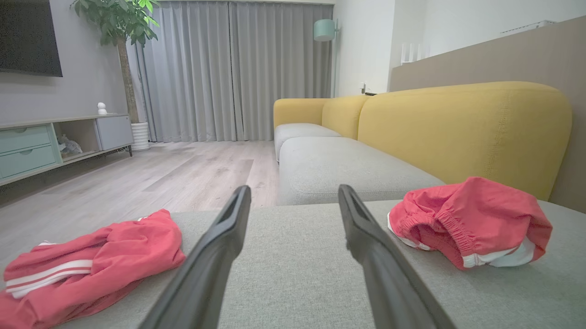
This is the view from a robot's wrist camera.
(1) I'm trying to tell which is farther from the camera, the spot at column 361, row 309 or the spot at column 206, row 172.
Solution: the spot at column 206, row 172
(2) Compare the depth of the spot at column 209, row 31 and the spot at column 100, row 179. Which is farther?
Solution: the spot at column 209, row 31
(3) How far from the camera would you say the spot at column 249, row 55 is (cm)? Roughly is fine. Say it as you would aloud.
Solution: three hundred thirty-nine centimetres
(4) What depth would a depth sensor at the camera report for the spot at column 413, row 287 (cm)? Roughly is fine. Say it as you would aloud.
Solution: six centimetres
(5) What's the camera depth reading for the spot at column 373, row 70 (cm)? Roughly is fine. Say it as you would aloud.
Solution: two hundred ten centimetres
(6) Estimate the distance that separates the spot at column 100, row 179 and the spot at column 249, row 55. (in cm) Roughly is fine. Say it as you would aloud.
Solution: two hundred sixty-two centimetres
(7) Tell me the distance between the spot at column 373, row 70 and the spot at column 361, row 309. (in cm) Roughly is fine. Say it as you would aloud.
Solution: two hundred twenty-eight centimetres
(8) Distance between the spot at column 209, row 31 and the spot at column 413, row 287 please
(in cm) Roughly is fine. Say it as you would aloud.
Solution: four hundred four centimetres
